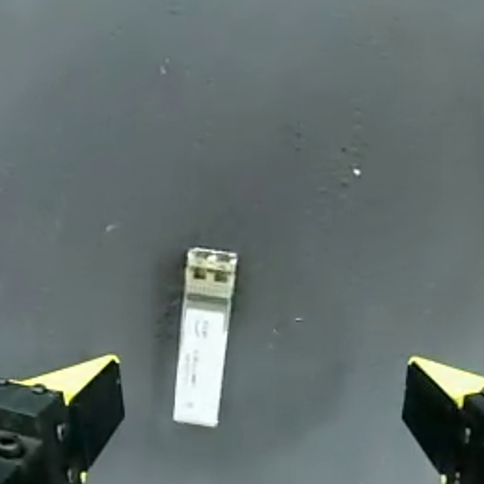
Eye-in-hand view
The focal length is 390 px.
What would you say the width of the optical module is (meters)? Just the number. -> 0.015
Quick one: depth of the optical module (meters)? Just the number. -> 0.114
